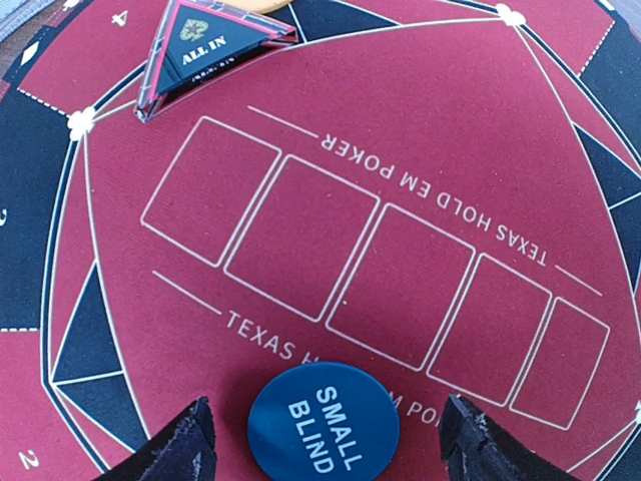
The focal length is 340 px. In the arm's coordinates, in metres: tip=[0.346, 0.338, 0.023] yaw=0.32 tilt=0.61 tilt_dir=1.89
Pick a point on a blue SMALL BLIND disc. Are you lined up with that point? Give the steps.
Blue SMALL BLIND disc: pixel (324, 420)
Where the gripper would land if it went straight down: (330, 415)
Offset right in the picture ≈ -0.002 m
Offset up in the picture ≈ -0.002 m
Picture right, in the arm's axes = (cos(yaw), sin(yaw)) = (cos(0.32), sin(0.32)) = (0.949, 0.315)
Picture up, in the arm's axes = (-sin(yaw), cos(yaw)) = (-0.315, 0.949)
Move = offset right × picture right + offset up × picture up = -0.002 × (0.949, 0.315) + (-0.002) × (-0.315, 0.949) = (-0.001, -0.003) m
New position = tip + move = (0.346, 0.338) + (-0.001, -0.003) = (0.345, 0.335) m
Distance to move = √((-0.001)² + (-0.003)²) = 0.003 m
Lined up (within 0.02 m)? 0.003 < 0.02, so yes
